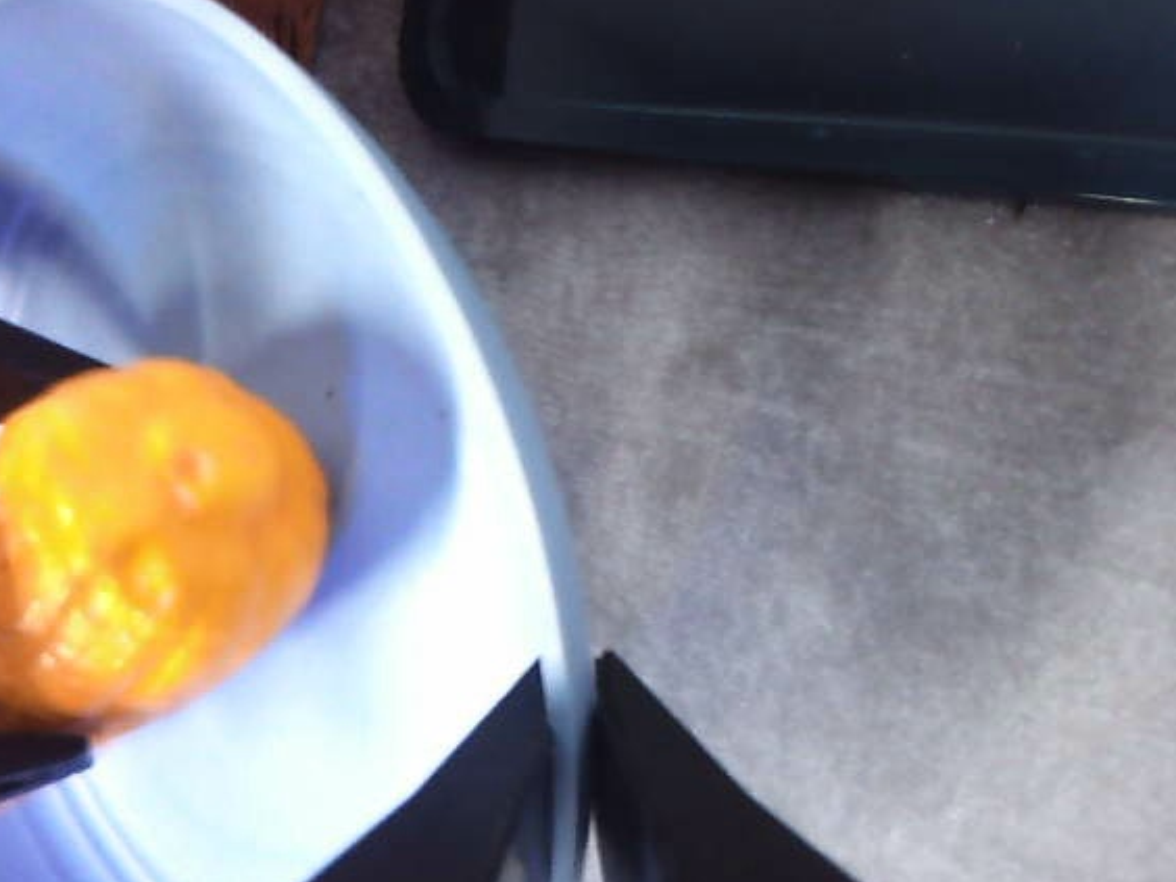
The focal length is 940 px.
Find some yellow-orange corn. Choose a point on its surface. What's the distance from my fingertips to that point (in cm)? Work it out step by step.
Where the fingertips would meet: at (580, 681), depth: about 12.3 cm
Yellow-orange corn: at (121, 545), depth: about 11.6 cm
Ahead = object depth - fingertip depth = 11.6 - 12.3 = -0.7 cm
Right of the fingertips: about -5.7 cm
Down from the fingertips: about -1.9 cm
Distance = sqrt(ahead^2 + right^2 + down^2) = sqrt((-0.7)^2 + (-5.7)^2 + (-1.9)^2) = 6.0 cm
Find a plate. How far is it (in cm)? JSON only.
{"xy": [413, 649], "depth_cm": 13.7}
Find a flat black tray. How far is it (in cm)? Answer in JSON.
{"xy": [828, 65], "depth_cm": 18.6}
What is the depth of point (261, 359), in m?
0.148
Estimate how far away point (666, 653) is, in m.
0.218
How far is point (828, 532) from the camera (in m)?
0.193
